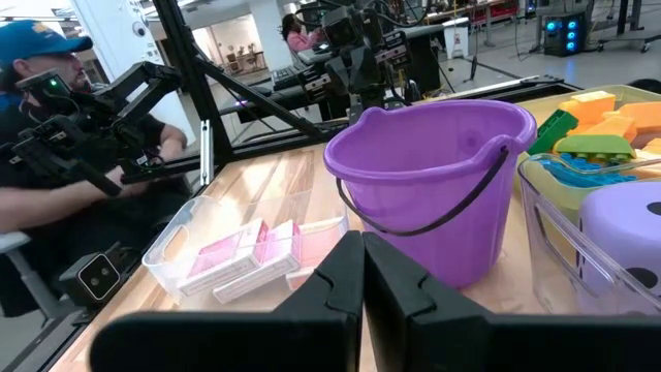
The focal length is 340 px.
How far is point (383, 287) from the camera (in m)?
0.076
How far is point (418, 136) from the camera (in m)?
0.355
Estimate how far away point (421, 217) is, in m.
0.233
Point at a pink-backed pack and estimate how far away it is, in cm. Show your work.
Position in the image: (225, 259)
Opposite edges: (178, 286), (267, 237)
Span in the image = sqrt((267 - 178)^2 + (286 - 237)^2) = 102 px
Real span ≈ 9.8 cm
Distance = focal length * real span / span in the image = 340 * 9.8 / 102 = 32.7 cm
